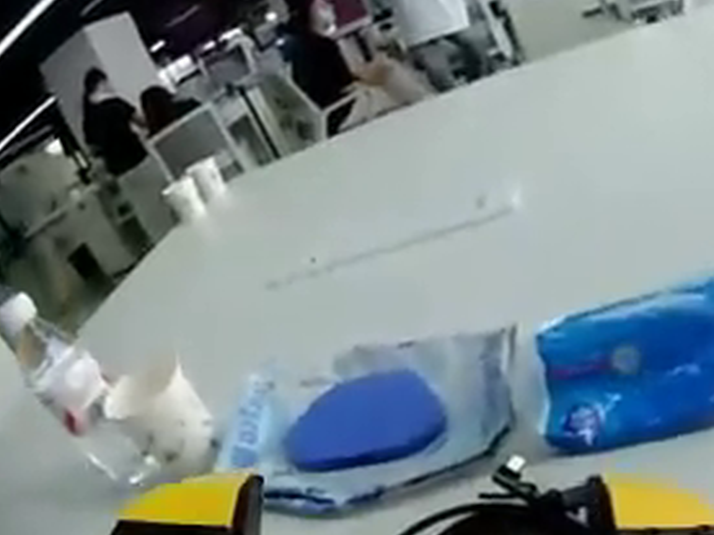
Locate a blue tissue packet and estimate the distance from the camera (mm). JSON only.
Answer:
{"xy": [658, 355], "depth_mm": 249}

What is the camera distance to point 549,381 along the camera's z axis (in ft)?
0.897

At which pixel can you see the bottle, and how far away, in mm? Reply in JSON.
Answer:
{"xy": [68, 386], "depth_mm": 368}

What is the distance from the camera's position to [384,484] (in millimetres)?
285

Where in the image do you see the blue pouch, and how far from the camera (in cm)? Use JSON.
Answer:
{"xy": [363, 422], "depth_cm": 33.5}

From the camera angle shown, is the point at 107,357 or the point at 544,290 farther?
the point at 107,357

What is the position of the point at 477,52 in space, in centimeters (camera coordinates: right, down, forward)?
(60.5, -110.6, 260.8)

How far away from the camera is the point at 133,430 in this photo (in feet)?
1.127

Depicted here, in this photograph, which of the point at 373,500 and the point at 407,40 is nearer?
the point at 373,500

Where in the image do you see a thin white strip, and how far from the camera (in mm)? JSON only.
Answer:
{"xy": [389, 236], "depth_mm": 581}

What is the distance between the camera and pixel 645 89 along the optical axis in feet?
1.974

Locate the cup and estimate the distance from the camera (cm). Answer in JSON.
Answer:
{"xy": [169, 414], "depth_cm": 34.5}

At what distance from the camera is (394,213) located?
24.78 inches

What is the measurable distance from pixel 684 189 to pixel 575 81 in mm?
427

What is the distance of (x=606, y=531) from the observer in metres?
0.087

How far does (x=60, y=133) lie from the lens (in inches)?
201.99

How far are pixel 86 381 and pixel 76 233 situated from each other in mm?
4560

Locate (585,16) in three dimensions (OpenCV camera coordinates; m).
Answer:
(1.281, -1.434, 2.677)

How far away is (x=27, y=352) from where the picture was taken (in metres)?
0.362

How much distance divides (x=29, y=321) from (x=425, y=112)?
0.798m

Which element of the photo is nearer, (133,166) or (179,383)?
(179,383)

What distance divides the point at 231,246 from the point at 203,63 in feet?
10.150
